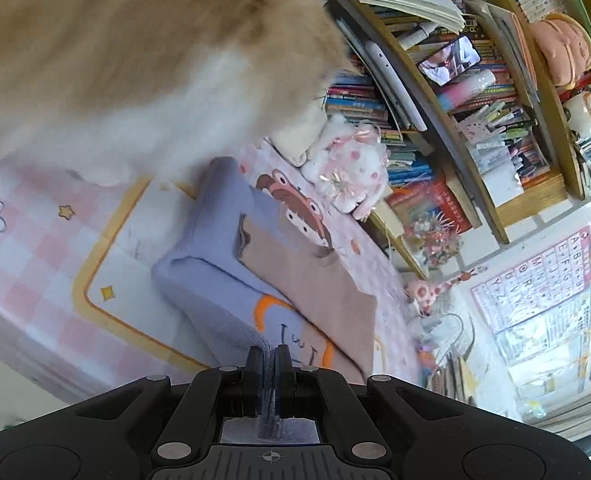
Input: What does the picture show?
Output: It shows clothes lying on a pink checked bed cover in front of a black gripper, with packed bookshelves to the right and something furry in the upper left.
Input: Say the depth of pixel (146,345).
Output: 25 cm
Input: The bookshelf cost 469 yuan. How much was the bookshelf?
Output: The bookshelf was 469 yuan.
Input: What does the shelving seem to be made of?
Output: Light brown wood
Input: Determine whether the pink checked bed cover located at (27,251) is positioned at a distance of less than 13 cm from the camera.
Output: Nope
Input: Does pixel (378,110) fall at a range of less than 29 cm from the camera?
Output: Nope
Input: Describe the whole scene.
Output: A black gripper is over a bed with a pink and white checked cover, where a purple garment and a brownish-pink one lie together. A blurry tan and white furry shape fills the upper left. Crowded shelves of books, a white plush toy with pink spots and a wall chart are on the right.
